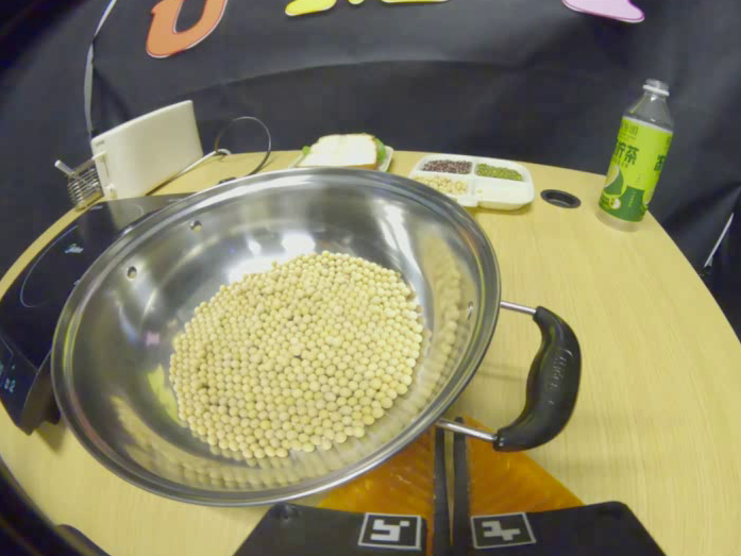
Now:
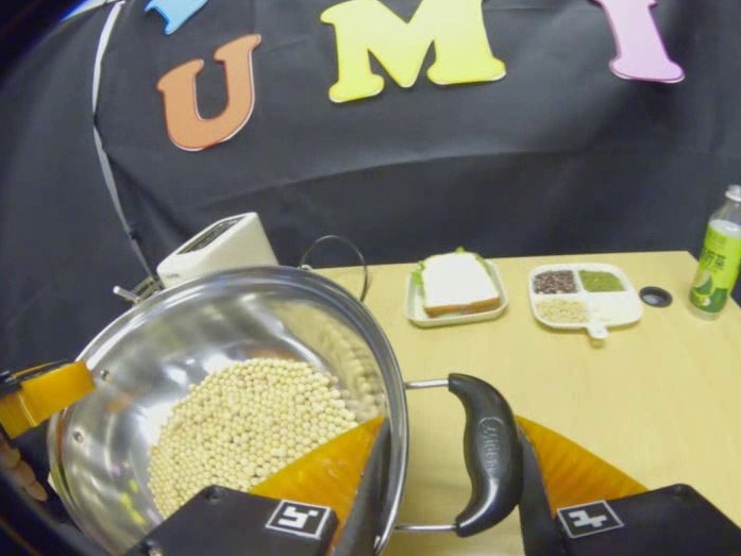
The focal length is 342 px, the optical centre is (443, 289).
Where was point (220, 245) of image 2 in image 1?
[142, 120]
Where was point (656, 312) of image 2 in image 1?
[556, 209]
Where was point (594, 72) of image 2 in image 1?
[545, 3]
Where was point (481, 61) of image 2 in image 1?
out of view
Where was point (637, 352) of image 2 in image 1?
[512, 234]
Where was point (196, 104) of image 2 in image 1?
[175, 22]
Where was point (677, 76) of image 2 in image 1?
[636, 17]
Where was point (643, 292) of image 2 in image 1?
[548, 193]
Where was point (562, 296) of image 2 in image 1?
[447, 175]
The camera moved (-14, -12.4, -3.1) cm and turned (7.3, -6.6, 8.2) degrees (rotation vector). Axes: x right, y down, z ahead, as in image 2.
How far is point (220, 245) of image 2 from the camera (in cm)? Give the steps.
In image 1: (142, 120)
Lens distortion: too large to triangulate
Estimated depth ≈ 46.1 cm
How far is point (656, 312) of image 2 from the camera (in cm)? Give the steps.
In image 1: (556, 209)
Lens distortion: too large to triangulate
Estimated depth ≈ 43.2 cm
